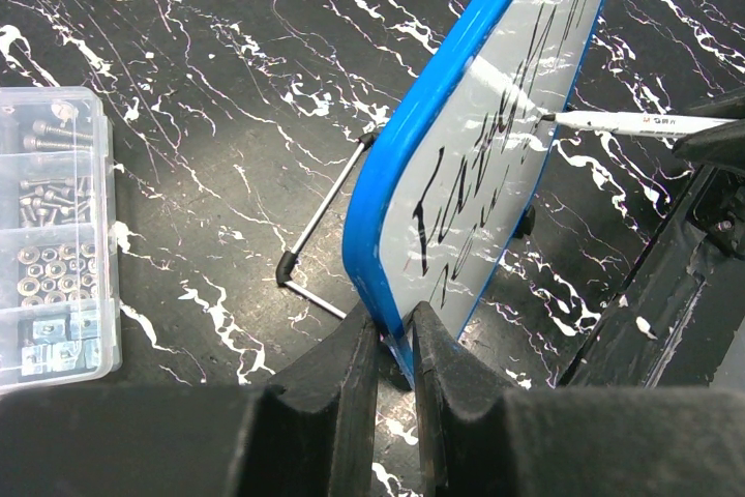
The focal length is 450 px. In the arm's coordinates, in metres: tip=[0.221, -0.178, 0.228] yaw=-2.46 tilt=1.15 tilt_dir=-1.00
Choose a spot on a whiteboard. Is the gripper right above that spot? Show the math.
Whiteboard: pixel (456, 159)
Spot straight below the gripper: (394, 306)
Gap right in the image ≈ 0.003 m
Gap up in the image ≈ 0.027 m
Image right, in the arm's axes = (cos(yaw), sin(yaw)) = (cos(-2.46), sin(-2.46)) = (-0.777, -0.630)
Image up, in the arm's axes = (-sin(yaw), cos(yaw)) = (0.630, -0.777)
Move = gap right * image right + gap up * image up = 0.003 * (-0.777, -0.630) + 0.027 * (0.630, -0.777) = (0.015, -0.023) m
Target = tip + move = (0.221, -0.178) + (0.015, -0.023) = (0.236, -0.201) m
Length of the move = sqrt(0.015^2 + (-0.023)^2) = 0.027 m
Lined up (within 0.02 m)? 0.027 >= 0.02, so no
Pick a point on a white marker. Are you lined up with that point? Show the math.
White marker: pixel (621, 123)
Spot straight below the gripper: (394, 306)
Gap right in the image ≈ 0.114 m
Gap up in the image ≈ 0.093 m
Image right, in the arm's axes = (cos(yaw), sin(yaw)) = (cos(-2.46), sin(-2.46)) = (-0.777, -0.630)
Image up, in the arm's axes = (-sin(yaw), cos(yaw)) = (0.630, -0.777)
Move = gap right * image right + gap up * image up = 0.114 * (-0.777, -0.630) + 0.093 * (0.630, -0.777) = (-0.030, -0.144) m
Target = tip + move = (0.221, -0.178) + (-0.030, -0.144) = (0.191, -0.322) m
Length of the move = sqrt((-0.030)^2 + (-0.144)^2) = 0.147 m
Lined up (within 0.02 m)? 0.147 >= 0.02, so no
